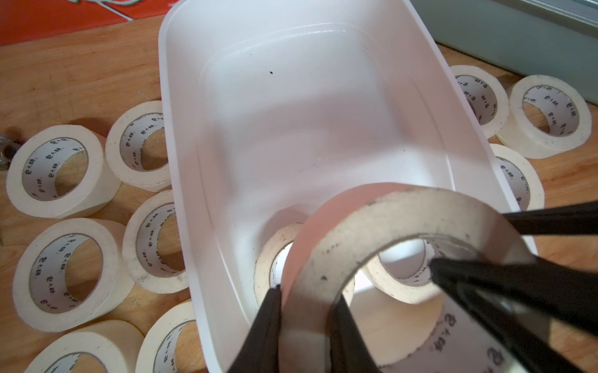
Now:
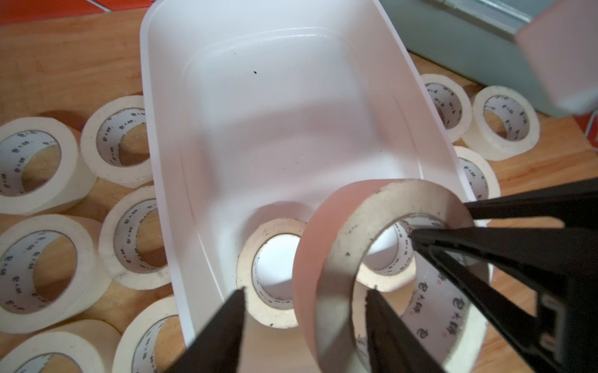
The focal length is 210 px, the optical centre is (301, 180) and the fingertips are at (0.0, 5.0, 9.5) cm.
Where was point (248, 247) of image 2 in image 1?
[265, 253]
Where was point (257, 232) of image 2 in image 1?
[274, 237]
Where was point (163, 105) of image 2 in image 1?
[181, 108]
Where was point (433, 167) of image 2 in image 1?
[464, 166]
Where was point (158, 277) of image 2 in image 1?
[178, 281]
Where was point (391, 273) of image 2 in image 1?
[418, 283]
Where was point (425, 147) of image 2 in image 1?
[454, 143]
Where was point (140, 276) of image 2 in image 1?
[160, 279]
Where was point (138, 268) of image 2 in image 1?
[159, 271]
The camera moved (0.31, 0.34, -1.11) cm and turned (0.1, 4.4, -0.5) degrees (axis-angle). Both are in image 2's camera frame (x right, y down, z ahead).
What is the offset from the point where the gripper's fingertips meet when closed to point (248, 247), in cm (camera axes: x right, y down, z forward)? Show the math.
In image 1: (265, 253)
Lens distortion: small
With the camera's turn undone = (265, 253) rotated by (-0.1, -4.4, 0.5) degrees = (247, 254)
Shift in y = 254 - 247 = 7 px, too small to triangulate
Depth ≈ 25.2 cm
Right of the camera ≈ -6.4 cm
Down from the camera ≈ 7.6 cm
From the fingertips = (right, down, depth) - fingertips = (-6.4, 7.6, 25.2) - (0.0, 5.0, 9.5) = (-6.4, 2.6, 15.7) cm
Between the fingers? no
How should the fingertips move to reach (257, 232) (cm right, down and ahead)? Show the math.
In image 1: (274, 237)
Lens distortion: small
With the camera's turn undone = (274, 237) rotated by (-0.1, -4.4, 0.5) degrees = (257, 238)
Shift in y = 238 - 232 = 6 px, too small to triangulate
Depth ≈ 25.6 cm
Right of the camera ≈ -5.4 cm
Down from the camera ≈ 5.9 cm
From the fingertips = (right, down, depth) - fingertips = (-5.4, 5.9, 25.6) - (0.0, 5.0, 9.5) = (-5.4, 0.9, 16.1) cm
Between the fingers? no
